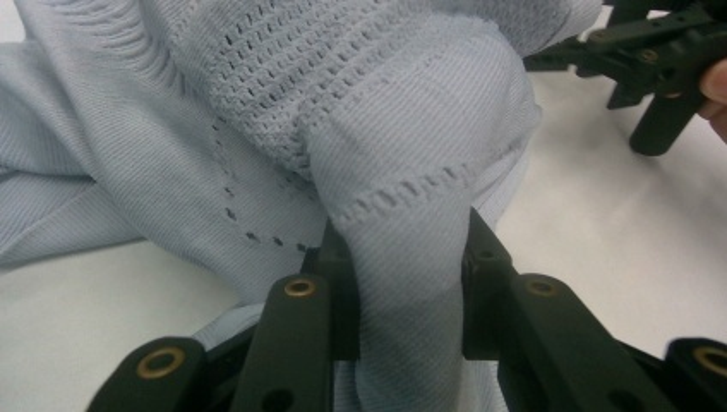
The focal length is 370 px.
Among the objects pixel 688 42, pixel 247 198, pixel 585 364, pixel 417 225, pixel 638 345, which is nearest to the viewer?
pixel 585 364

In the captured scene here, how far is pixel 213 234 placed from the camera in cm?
12.0

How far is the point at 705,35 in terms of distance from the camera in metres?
0.165

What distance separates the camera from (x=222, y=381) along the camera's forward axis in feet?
0.214

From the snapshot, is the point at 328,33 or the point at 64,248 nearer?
the point at 328,33

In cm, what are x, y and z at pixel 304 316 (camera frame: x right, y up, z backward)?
(-1.0, -1.9, -6.4)

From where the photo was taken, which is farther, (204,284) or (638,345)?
(638,345)

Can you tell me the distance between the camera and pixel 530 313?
2.53 inches

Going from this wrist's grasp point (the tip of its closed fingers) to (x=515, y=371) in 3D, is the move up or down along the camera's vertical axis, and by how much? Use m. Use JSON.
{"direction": "down", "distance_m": 0.024}

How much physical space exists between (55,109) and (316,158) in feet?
0.329

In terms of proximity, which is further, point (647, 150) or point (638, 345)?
point (647, 150)

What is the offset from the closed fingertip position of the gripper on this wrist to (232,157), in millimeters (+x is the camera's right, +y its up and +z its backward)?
(-51, 23, -4)

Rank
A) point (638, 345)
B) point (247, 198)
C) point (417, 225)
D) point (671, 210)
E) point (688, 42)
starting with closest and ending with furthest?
1. point (417, 225)
2. point (247, 198)
3. point (688, 42)
4. point (638, 345)
5. point (671, 210)

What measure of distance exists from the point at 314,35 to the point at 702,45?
0.594 feet

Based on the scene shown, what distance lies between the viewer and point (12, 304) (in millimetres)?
124

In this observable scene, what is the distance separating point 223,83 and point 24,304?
0.352 feet

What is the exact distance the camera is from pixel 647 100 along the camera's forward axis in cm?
28.5

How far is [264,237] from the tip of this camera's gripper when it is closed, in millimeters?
42

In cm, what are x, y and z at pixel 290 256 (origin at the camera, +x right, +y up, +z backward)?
(-2.4, -1.6, -12.1)

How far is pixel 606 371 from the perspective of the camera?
5.2 centimetres

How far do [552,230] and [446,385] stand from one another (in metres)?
0.154

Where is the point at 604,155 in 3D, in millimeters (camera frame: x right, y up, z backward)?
(161, 34, -247)

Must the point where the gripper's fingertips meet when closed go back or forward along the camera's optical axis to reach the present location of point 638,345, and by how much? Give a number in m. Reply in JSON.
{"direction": "forward", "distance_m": 0.085}

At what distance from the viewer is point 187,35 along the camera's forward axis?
95mm

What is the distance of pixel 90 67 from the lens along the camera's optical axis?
119 mm

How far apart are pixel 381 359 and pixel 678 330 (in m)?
0.221

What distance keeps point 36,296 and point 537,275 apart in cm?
15.7
